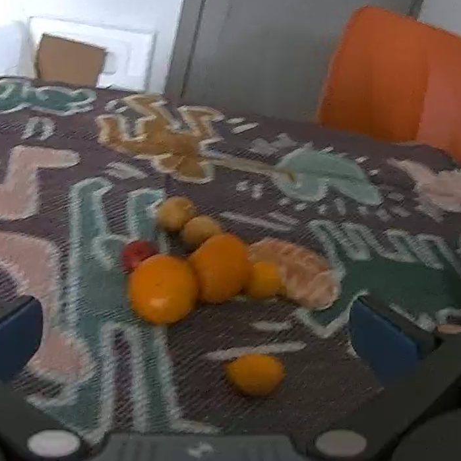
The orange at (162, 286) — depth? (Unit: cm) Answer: Depth: 26.5 cm.
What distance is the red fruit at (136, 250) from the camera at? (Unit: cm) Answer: Around 29.8 cm.
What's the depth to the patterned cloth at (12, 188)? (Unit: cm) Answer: 35.6 cm from the camera.
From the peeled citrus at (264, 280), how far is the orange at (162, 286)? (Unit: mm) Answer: Around 72 mm, point to point.
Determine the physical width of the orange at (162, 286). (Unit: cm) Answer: I'd estimate 3.9 cm.
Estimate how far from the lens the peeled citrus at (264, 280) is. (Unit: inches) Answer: 11.9 in from the camera.
